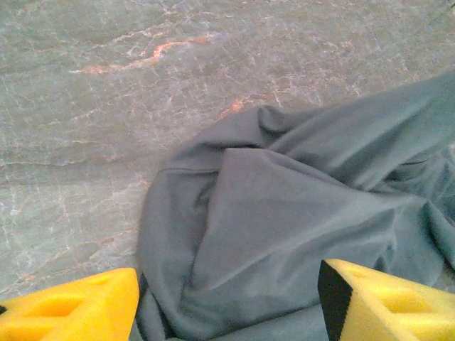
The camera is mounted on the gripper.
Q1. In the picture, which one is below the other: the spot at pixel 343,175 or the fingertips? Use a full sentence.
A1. In the picture, the fingertips are below the spot at pixel 343,175.

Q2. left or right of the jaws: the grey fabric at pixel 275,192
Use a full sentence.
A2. The grey fabric at pixel 275,192 is positioned to the gripper's right.

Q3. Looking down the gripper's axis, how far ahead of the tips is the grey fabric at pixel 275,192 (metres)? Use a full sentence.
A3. The fingertips would draw level with the grey fabric at pixel 275,192 after a forward move of 0.149 metres.

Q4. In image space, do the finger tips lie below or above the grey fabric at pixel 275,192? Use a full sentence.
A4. The finger tips appear below the grey fabric at pixel 275,192 in the shot.

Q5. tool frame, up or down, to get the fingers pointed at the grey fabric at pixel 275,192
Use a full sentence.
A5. In gripper coordinates, pointing straight at the grey fabric at pixel 275,192 requires the gripper to move down.

